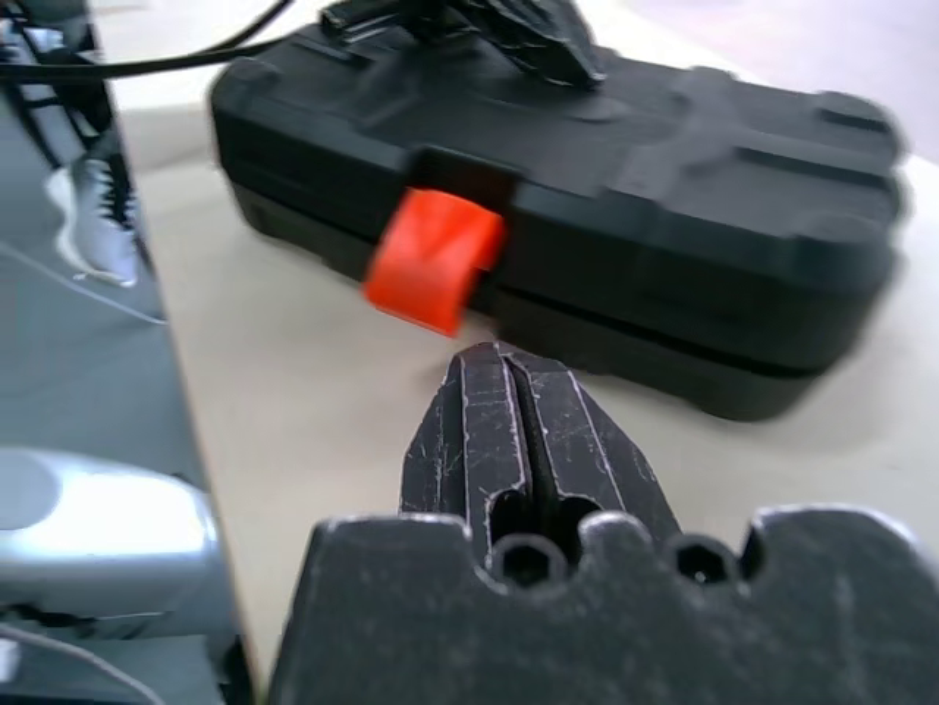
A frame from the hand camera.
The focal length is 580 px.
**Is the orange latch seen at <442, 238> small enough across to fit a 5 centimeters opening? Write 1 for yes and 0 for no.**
1

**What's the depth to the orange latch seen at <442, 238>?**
About 160 millimeters.

